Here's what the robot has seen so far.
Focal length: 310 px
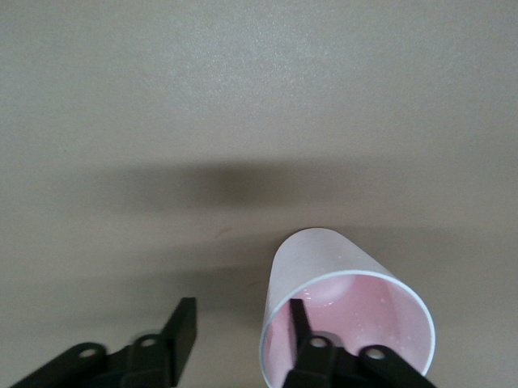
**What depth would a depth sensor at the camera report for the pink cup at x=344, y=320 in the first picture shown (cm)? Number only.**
19.7

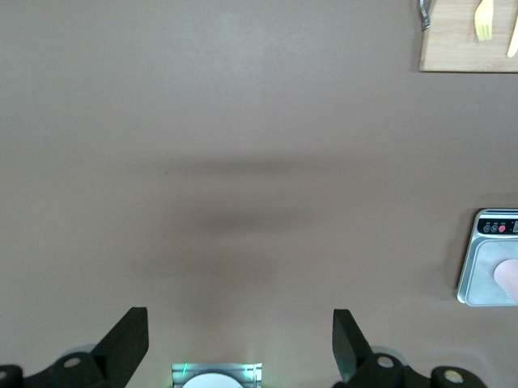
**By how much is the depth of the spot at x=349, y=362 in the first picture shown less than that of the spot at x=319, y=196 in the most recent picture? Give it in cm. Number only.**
45.6

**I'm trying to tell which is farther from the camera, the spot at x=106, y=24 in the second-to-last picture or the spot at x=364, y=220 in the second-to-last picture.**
spot at x=364, y=220 in the second-to-last picture

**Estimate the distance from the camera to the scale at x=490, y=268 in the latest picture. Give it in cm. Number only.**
59.7

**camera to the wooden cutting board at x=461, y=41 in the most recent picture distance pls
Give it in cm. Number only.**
49.1

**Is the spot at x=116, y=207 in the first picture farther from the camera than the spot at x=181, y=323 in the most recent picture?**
no

